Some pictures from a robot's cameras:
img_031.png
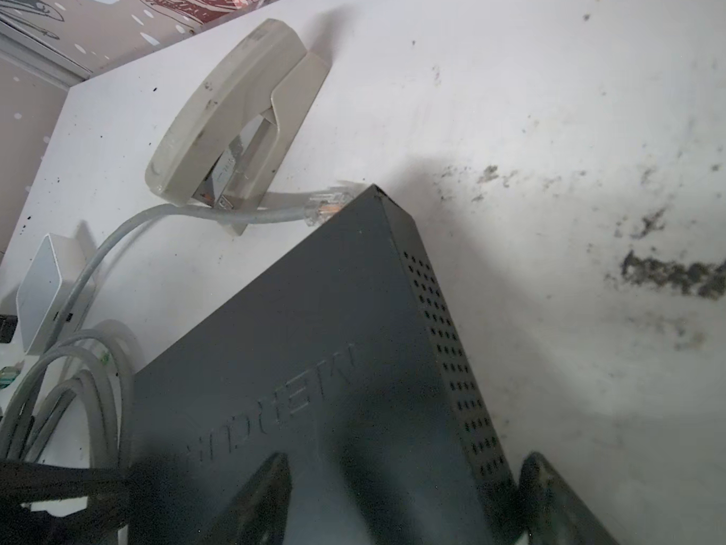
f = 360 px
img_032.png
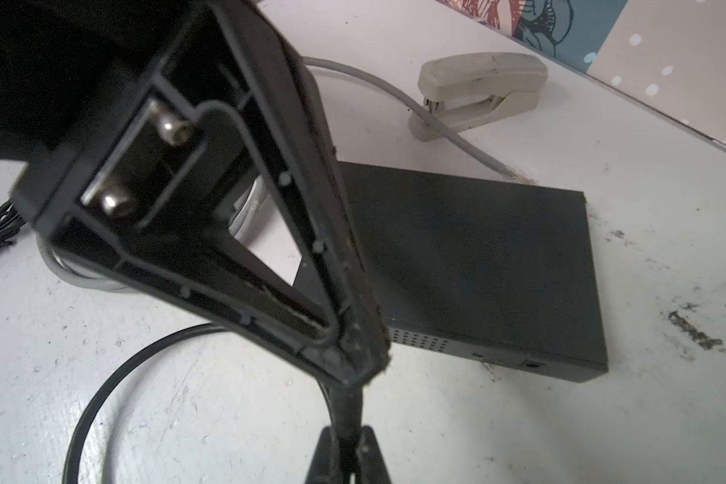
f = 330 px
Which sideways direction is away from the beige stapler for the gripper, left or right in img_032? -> Left
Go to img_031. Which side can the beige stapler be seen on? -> Left
